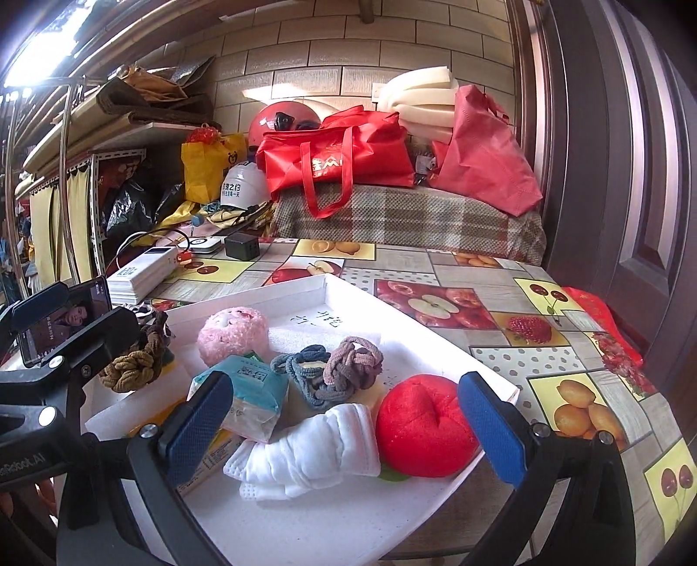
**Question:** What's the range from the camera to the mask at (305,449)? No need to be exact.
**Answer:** 115 mm

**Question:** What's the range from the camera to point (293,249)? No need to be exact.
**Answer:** 519 mm

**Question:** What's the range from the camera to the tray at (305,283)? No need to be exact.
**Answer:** 309 mm

